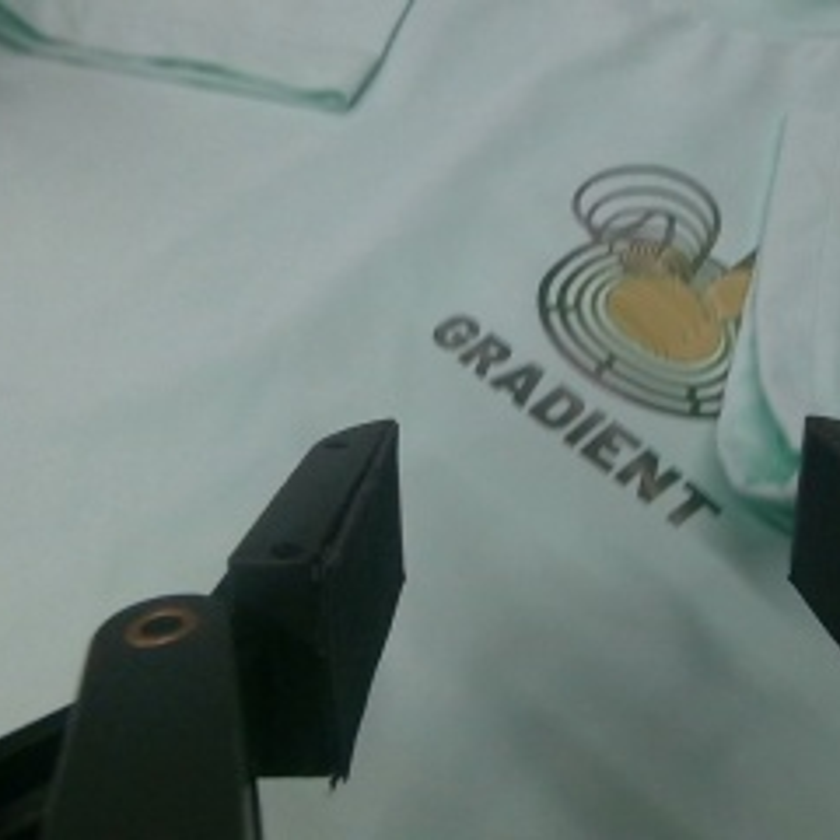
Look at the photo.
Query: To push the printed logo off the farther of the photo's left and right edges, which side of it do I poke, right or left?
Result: right
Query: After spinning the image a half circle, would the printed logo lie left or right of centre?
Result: left
